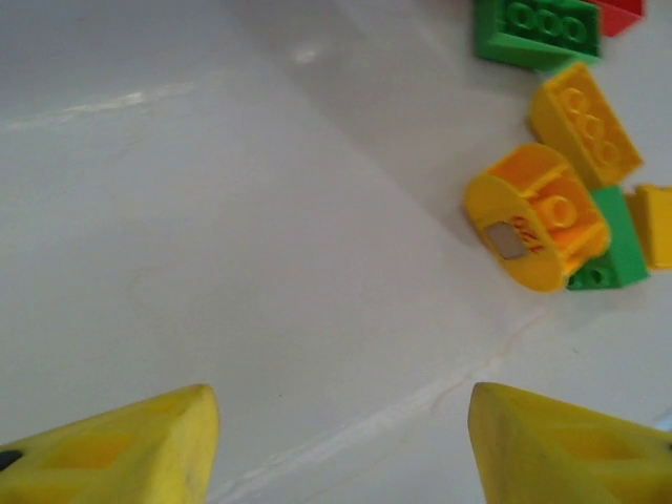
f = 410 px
Would shoving the yellow brick at (656, 223) rightward bring it closer to the middle of the picture?
No.

Which side of the image, right or left, is nearer to the green brick at (620, 251)?
Right.

